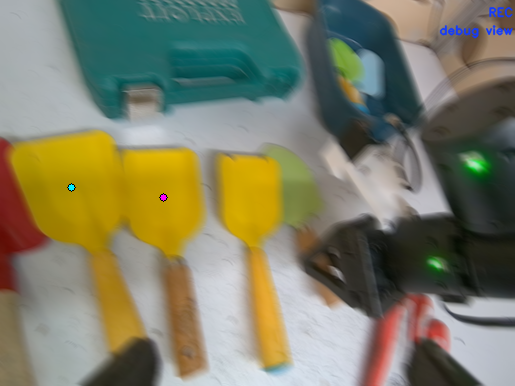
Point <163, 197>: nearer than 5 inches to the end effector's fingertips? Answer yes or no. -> No
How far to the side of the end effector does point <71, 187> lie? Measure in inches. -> The side offset from the fingertips to point <71, 187> works out to 7.2 inches left.
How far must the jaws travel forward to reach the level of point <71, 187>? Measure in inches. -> The approach depth from the fingertips to point <71, 187> is about 6.1 inches.
